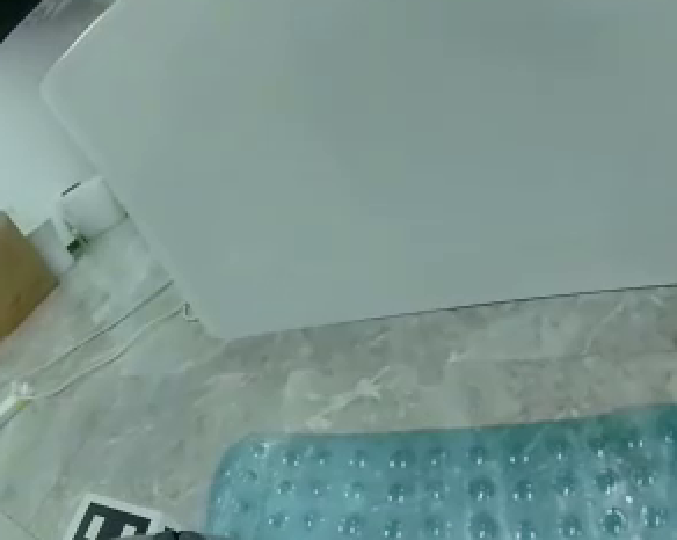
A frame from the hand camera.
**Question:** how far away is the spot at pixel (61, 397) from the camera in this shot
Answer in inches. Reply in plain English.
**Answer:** From the viewpoint of this photo, the spot at pixel (61, 397) is 26.3 inches away.

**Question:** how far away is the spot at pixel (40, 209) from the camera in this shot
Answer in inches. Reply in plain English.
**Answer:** From the viewpoint of this photo, the spot at pixel (40, 209) is 98.6 inches away.

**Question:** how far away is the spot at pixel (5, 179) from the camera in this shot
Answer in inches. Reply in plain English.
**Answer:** From the viewpoint of this photo, the spot at pixel (5, 179) is 87.3 inches away.

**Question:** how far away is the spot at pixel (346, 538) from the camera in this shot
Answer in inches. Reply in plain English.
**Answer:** From the viewpoint of this photo, the spot at pixel (346, 538) is 12.0 inches away.

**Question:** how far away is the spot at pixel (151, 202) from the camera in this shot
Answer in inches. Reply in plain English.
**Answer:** From the viewpoint of this photo, the spot at pixel (151, 202) is 20.9 inches away.

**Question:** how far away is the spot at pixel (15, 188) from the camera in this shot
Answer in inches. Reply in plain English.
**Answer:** From the viewpoint of this photo, the spot at pixel (15, 188) is 90.1 inches away.

